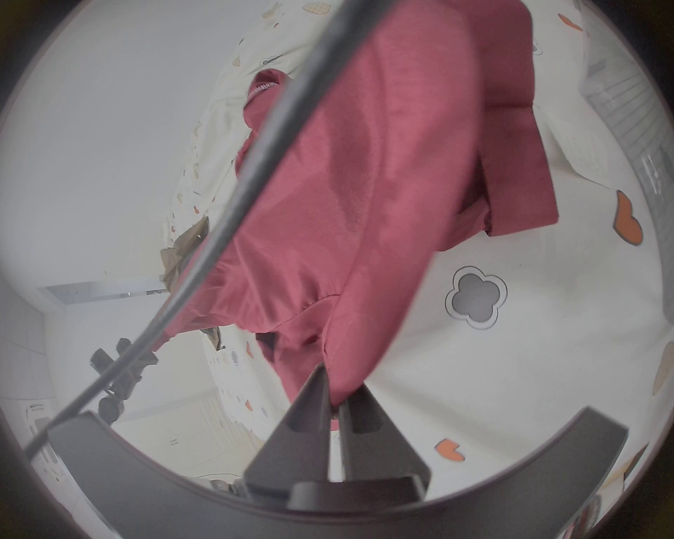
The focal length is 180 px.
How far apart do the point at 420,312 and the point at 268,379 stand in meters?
0.352

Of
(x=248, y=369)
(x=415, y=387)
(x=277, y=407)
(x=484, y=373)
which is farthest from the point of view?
(x=248, y=369)

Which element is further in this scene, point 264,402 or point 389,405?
point 264,402

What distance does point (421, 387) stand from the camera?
136mm

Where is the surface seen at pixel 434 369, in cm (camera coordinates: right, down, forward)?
(8.2, 8.3, 12.9)

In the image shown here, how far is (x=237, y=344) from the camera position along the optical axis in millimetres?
444

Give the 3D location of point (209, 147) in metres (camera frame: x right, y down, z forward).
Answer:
(-0.354, -0.341, 0.381)

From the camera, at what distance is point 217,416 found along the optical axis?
1639 mm

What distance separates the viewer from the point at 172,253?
50.3cm

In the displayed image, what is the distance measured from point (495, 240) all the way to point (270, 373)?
0.405m

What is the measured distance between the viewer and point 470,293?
0.117 metres

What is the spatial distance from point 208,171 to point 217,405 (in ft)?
8.672

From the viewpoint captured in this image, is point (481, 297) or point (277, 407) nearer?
point (481, 297)

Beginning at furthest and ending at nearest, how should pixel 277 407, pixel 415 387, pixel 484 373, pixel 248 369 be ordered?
pixel 248 369 → pixel 277 407 → pixel 415 387 → pixel 484 373

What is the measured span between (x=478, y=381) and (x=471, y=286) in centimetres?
7.6

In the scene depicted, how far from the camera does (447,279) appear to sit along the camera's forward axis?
0.419 ft

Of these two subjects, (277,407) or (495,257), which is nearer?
(495,257)

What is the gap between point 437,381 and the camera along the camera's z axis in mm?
128

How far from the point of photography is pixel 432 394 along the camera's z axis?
0.130m

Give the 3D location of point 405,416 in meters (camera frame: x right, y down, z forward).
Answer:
(0.069, 0.145, 0.143)

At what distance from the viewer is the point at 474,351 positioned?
114 millimetres

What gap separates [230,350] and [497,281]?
2.198 ft
